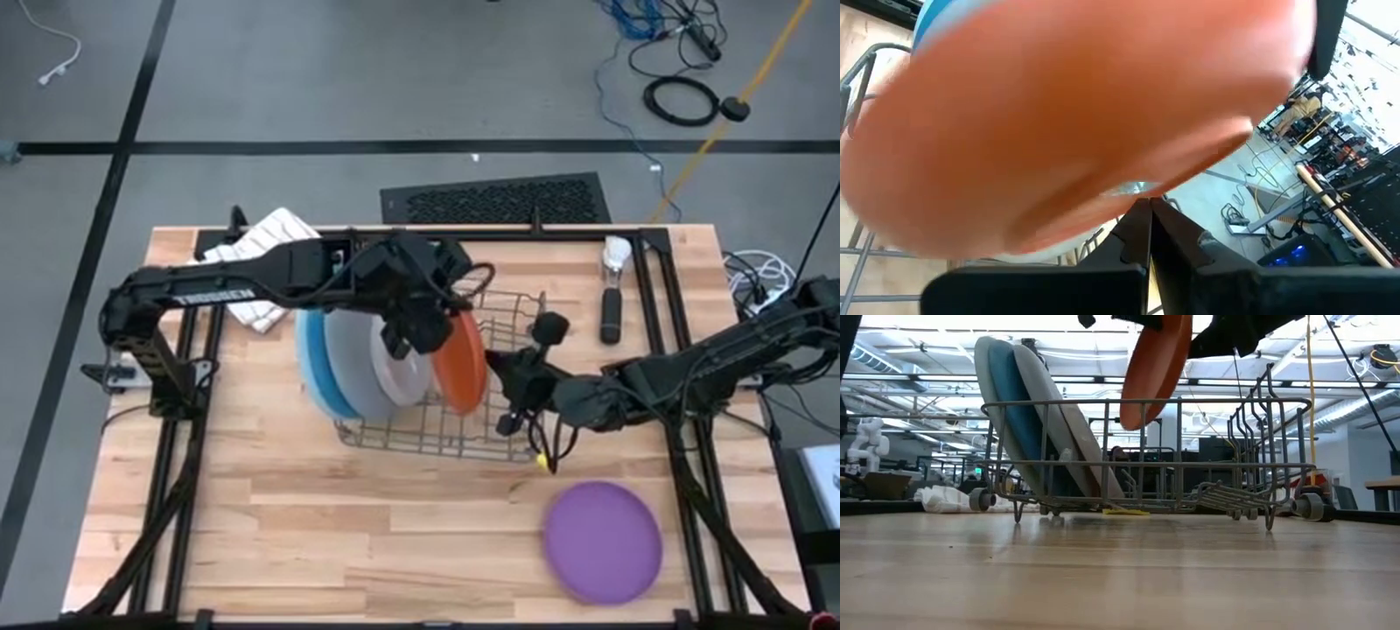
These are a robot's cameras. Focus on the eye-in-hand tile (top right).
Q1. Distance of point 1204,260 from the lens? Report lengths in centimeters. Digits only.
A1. 6.1

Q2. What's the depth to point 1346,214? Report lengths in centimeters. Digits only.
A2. 181.8

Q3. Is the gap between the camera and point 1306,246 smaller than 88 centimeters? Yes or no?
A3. No.

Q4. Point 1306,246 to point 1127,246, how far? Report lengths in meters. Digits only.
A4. 2.508

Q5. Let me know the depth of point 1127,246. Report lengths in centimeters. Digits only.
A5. 6.7

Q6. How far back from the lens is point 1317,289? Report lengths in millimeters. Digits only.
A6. 35

